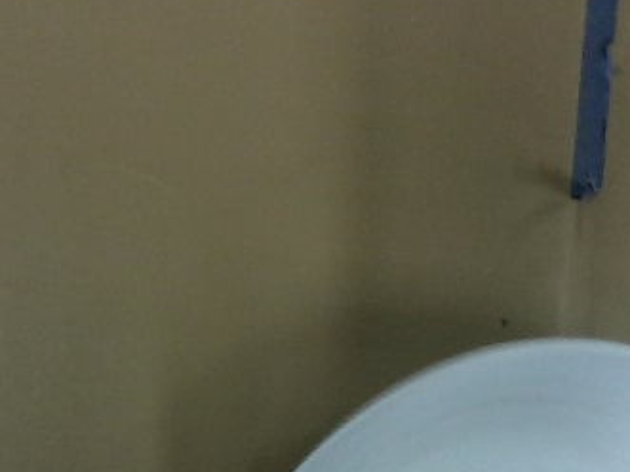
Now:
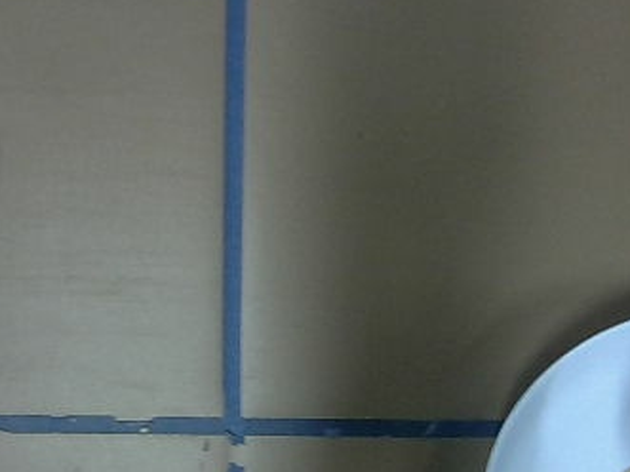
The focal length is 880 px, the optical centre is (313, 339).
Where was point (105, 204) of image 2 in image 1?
out of view
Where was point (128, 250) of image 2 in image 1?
out of view
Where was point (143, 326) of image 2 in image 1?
out of view
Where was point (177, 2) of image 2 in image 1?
out of view
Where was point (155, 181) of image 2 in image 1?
out of view
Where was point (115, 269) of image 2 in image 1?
out of view
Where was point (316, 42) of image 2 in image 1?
out of view
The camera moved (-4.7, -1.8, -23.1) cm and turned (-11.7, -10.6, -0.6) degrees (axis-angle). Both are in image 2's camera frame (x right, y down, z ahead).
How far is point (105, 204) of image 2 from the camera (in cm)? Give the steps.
In image 1: out of view, so can't triangulate
Depth ≈ 44.0 cm
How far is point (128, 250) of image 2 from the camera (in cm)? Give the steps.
In image 1: out of view, so can't triangulate
Depth ≈ 44.6 cm
